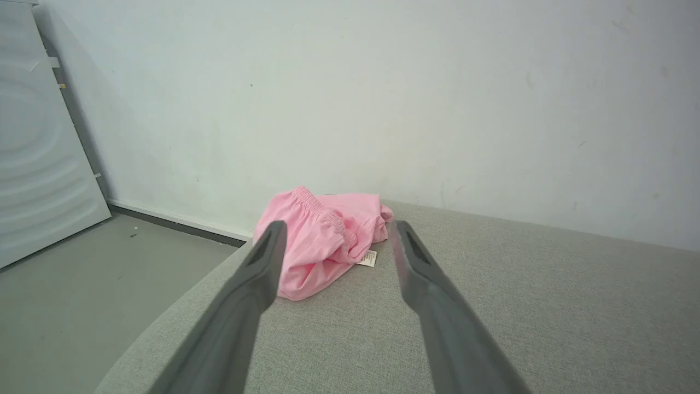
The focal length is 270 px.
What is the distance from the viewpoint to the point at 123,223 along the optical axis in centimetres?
122.6

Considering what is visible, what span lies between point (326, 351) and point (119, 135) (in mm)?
1201

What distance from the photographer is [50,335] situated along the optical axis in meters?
0.698

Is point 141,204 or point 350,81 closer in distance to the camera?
point 350,81

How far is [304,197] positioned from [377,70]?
0.370m

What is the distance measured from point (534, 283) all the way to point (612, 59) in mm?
417

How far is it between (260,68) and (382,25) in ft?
1.062

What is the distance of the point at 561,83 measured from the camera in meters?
0.471

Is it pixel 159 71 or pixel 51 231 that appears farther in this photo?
pixel 51 231

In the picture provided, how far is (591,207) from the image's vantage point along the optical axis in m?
0.533

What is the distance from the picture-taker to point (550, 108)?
49.3 centimetres

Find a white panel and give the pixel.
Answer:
(38, 137)

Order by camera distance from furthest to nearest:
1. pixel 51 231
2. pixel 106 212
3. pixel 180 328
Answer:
pixel 106 212
pixel 51 231
pixel 180 328

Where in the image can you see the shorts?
(323, 240)

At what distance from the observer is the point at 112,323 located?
74.3 centimetres

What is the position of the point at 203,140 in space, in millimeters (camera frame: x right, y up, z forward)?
(-463, 158, 862)

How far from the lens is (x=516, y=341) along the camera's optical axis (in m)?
0.245

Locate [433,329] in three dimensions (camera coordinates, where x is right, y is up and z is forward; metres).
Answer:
(0.021, -0.034, 0.066)

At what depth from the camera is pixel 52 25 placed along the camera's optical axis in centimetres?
89.6
